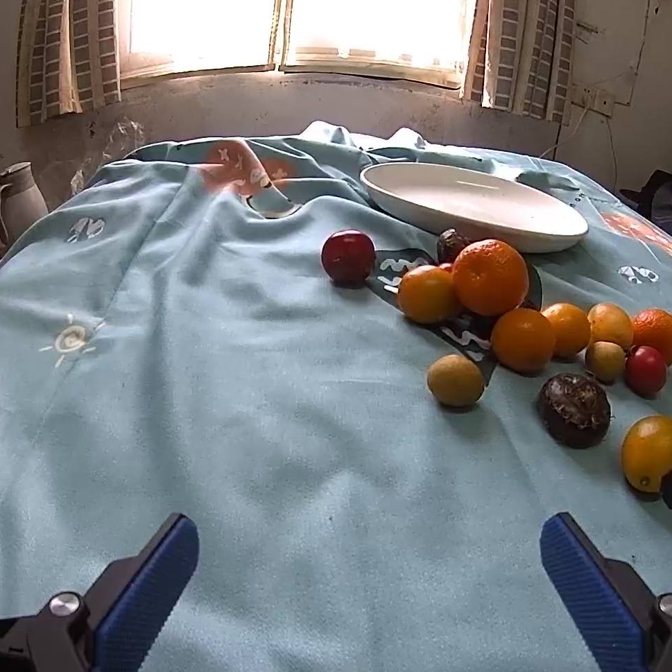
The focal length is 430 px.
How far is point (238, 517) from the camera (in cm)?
15.6
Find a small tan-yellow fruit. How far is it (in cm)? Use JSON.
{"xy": [455, 378], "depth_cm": 20.6}
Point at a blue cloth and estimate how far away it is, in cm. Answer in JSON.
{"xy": [369, 669], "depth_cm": 11.1}
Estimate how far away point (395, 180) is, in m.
0.472
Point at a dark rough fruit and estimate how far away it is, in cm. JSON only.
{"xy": [574, 409], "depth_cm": 19.6}
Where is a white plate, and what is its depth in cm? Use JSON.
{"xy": [428, 187], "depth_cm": 49.3}
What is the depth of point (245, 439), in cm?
18.5
